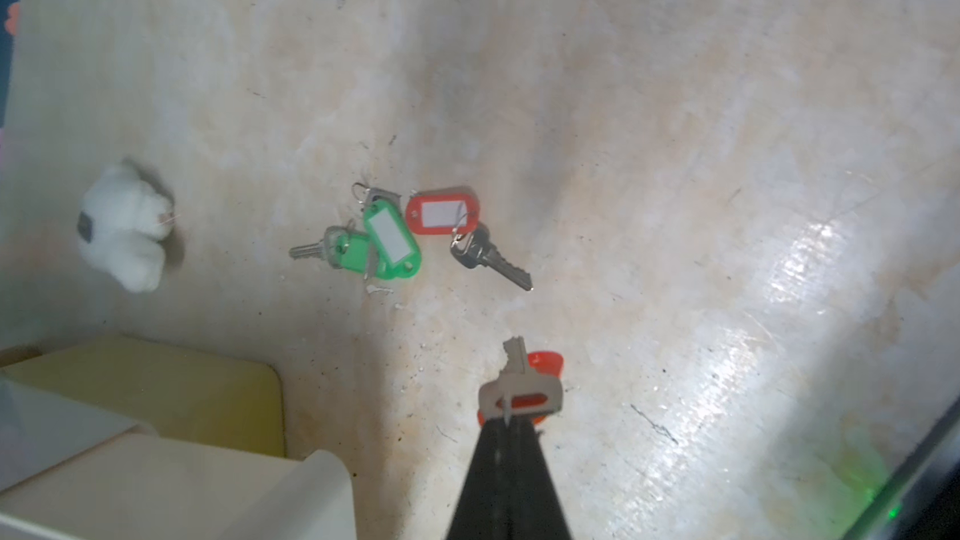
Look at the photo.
Q: Relative to the white plush toy, is steering to the right a move away from or toward it?
A: away from
Q: Pushing the white plush toy from its right side in the image, would it travel toward the edge or the middle of the photo?
A: the edge
